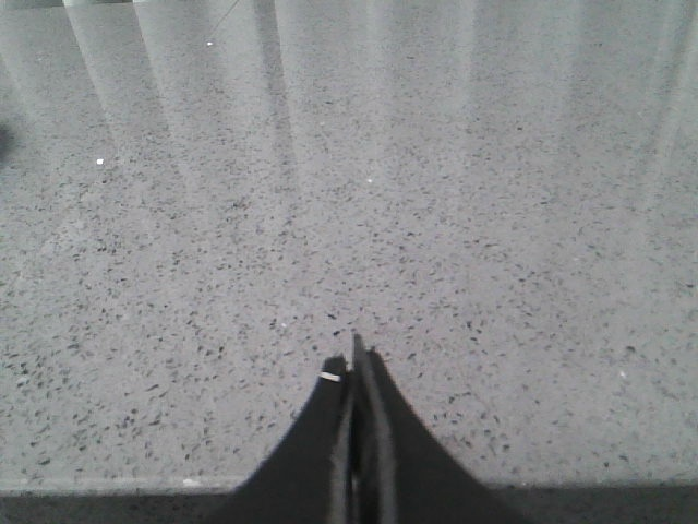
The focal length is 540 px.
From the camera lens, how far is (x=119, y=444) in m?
0.157

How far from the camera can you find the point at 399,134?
31.6 centimetres

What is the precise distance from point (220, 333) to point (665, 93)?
1.039ft

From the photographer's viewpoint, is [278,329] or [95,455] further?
[278,329]

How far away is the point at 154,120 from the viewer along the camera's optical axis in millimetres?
355

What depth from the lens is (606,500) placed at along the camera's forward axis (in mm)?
139

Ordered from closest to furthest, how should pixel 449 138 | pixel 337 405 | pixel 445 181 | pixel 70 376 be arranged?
pixel 337 405 → pixel 70 376 → pixel 445 181 → pixel 449 138

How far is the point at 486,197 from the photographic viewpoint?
254mm

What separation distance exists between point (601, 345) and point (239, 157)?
8.23 inches

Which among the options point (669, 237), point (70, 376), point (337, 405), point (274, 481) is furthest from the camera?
point (669, 237)

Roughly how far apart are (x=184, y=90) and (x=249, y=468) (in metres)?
0.324

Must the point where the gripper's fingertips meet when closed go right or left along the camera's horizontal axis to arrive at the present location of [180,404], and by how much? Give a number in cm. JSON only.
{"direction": "left", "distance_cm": 5.4}

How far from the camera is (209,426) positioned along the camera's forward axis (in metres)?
0.160

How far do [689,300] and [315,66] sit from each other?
324mm

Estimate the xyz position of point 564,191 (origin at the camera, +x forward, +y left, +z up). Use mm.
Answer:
(254, -103, 27)

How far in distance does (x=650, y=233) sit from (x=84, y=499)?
0.223m

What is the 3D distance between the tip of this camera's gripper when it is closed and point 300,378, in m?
0.059

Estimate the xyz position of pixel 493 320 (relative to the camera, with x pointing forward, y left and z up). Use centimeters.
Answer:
(18.8, -5.2, -2.5)

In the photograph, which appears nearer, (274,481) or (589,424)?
(274,481)

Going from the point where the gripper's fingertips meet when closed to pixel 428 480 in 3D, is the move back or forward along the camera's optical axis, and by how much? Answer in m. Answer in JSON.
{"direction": "back", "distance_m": 0.047}

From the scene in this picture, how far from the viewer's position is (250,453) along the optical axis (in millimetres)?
152

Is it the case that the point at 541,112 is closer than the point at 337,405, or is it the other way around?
the point at 337,405

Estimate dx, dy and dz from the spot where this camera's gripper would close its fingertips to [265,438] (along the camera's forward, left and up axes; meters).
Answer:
(0.039, 0.026, -0.023)

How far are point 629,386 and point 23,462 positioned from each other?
7.01 inches

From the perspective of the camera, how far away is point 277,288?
209 millimetres

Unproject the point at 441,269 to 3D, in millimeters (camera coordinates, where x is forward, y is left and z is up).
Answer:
(213, -38, -8)

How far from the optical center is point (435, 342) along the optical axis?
18.1cm
